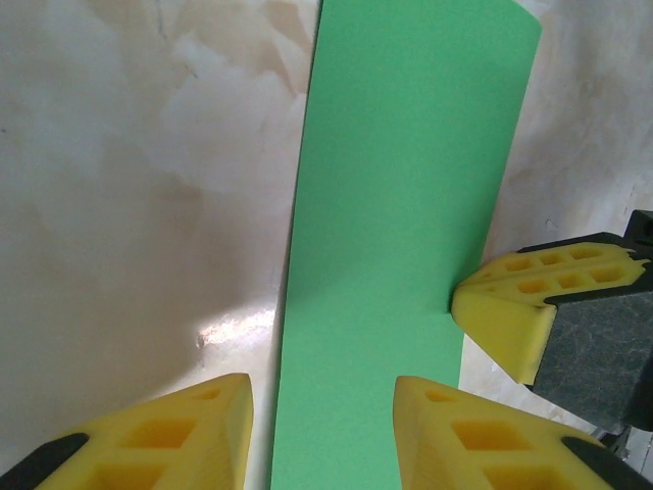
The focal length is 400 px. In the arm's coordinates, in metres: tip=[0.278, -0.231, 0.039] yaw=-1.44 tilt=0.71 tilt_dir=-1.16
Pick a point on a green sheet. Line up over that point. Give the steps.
Green sheet: pixel (418, 82)
Where the gripper would land: (264, 350)
Offset right in the picture ≈ 0.056 m
Offset up in the picture ≈ 0.074 m
Picture right, in the arm's axes = (cos(yaw), sin(yaw)) = (cos(-1.44), sin(-1.44)) = (0.130, -0.991)
Picture up, in the arm's axes = (-sin(yaw), cos(yaw)) = (0.991, 0.130)
Move = offset right × picture right + offset up × picture up = 0.056 × (0.130, -0.991) + 0.074 × (0.991, 0.130) = (0.081, -0.046) m
New position = tip + move = (0.278, -0.231) + (0.081, -0.046) = (0.359, -0.277) m
Length of the move = √(0.081² + (-0.046)²) = 0.093 m
Already lined up (within 0.02 m)? 0.093 ≥ 0.02, so no
